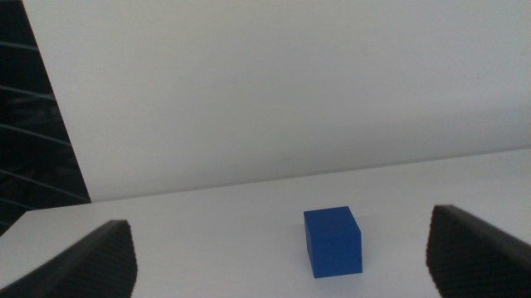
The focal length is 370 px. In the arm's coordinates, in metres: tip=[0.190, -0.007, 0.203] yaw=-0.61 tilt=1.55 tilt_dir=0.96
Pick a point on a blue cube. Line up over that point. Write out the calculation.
Blue cube: at (333, 230)
Where the gripper would land: below the image
Error right in the image ≈ 0.050 m
Error up in the image ≈ 0.215 m
Image right, in the arm's axes = (cos(yaw), sin(yaw)) = (cos(-0.61), sin(-0.61)) = (0.820, -0.573)
Image up, in the arm's axes = (-sin(yaw), cos(yaw)) = (0.573, 0.820)
Move = error right × image right + error up × image up = 0.050 × (0.820, -0.573) + 0.215 × (0.573, 0.820) = (0.164, 0.148) m
Target = tip + move = (0.190, -0.007) + (0.164, 0.148) = (0.354, 0.141) m
Length of the move = √(0.164² + 0.148²) = 0.221 m
Lined up already (within 0.02 m)? 0.221 ≥ 0.02, so no
